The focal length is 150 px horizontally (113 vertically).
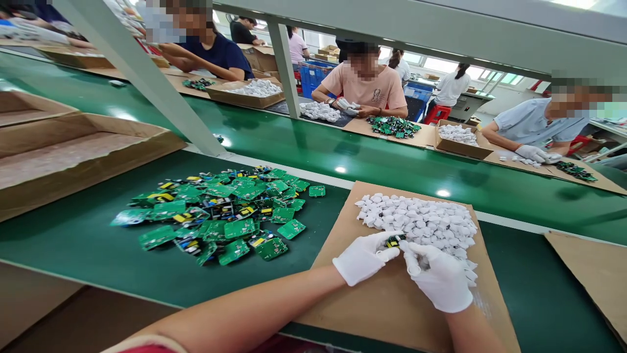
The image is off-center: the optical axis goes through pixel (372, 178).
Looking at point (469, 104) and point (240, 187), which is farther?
point (469, 104)

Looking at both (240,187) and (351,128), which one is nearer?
(240,187)

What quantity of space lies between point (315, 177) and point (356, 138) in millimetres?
426

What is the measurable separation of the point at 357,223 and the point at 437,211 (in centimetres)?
20.6

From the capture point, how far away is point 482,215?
481mm

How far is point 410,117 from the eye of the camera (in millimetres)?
2828

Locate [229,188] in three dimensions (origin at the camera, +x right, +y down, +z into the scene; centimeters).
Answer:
(-31.7, 3.0, 33.9)

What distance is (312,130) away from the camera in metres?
0.809

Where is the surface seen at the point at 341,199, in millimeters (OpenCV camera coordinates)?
(-86, 78, 421)

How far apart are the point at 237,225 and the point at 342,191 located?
0.241m

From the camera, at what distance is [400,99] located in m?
0.979

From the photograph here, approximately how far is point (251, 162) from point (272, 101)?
0.609 metres

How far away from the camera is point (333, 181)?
0.465m

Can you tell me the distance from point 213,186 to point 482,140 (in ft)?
3.693

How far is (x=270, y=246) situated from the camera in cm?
28.9

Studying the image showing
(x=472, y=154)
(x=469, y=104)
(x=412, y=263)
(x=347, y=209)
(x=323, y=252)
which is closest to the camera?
(x=412, y=263)

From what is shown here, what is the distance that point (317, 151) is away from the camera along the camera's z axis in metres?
1.136

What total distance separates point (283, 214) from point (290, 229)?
0.149 feet

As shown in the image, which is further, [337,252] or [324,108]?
[324,108]

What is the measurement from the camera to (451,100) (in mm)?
2539

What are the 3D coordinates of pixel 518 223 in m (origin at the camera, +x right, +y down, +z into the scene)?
(0.449, 0.182, 0.464)

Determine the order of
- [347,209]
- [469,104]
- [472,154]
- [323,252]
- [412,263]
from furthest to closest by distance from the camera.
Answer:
[469,104] → [472,154] → [347,209] → [323,252] → [412,263]

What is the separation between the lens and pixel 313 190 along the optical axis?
1.363 ft
